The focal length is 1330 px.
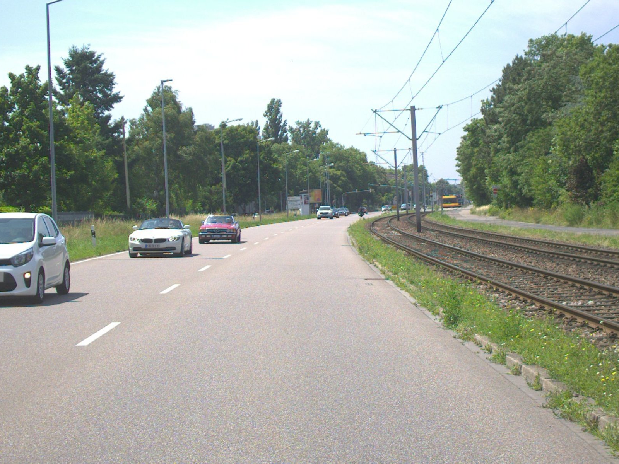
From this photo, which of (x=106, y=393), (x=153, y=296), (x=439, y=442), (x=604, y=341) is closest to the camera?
(x=439, y=442)

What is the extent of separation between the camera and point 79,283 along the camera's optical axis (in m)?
24.6

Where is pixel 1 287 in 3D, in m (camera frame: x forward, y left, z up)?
(21.73, 5.05, -0.91)

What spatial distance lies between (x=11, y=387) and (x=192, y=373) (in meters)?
1.63

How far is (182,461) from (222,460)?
243 millimetres

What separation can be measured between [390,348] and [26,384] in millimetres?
4223

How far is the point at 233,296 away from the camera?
70.6 ft

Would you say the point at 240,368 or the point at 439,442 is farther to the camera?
the point at 240,368

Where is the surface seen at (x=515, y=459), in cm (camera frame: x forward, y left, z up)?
(786, -122, -134)

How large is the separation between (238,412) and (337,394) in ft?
3.99

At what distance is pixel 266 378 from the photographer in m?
11.4

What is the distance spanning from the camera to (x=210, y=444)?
8.42 m

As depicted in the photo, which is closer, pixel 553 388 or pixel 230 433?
pixel 230 433

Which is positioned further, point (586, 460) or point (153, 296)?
point (153, 296)

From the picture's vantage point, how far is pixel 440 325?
16465mm

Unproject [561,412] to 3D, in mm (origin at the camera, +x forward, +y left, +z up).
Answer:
(9392, -1789, -1273)

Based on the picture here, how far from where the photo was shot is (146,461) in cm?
778

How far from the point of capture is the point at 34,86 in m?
76.3

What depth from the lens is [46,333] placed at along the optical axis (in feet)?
51.4

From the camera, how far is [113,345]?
1426 cm

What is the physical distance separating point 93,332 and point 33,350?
6.23 ft

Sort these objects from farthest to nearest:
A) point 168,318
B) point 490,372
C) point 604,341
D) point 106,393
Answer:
point 168,318 → point 604,341 → point 490,372 → point 106,393

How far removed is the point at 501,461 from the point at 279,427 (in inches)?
69.1
